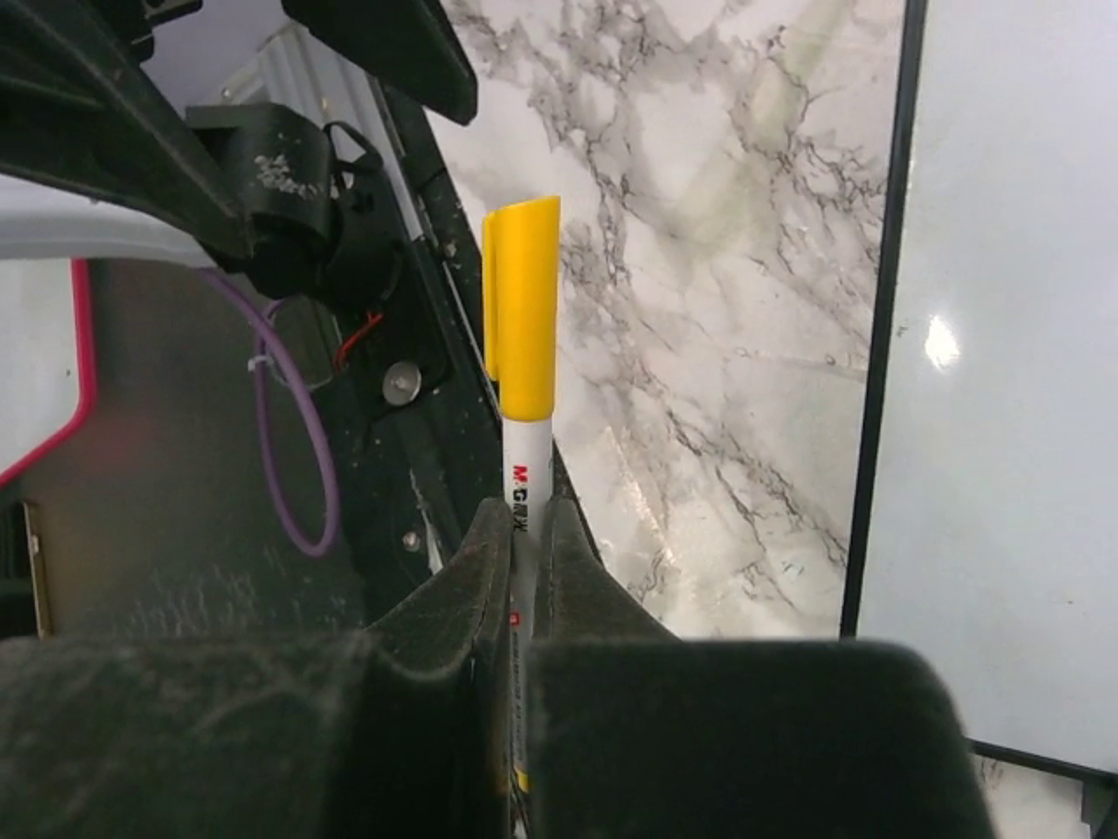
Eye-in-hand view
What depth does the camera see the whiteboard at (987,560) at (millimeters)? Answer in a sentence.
The camera is 226 mm from the whiteboard at (987,560).
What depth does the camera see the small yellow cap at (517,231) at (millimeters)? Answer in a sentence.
The camera is 118 mm from the small yellow cap at (517,231).
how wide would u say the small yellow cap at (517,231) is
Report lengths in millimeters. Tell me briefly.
14 mm wide.
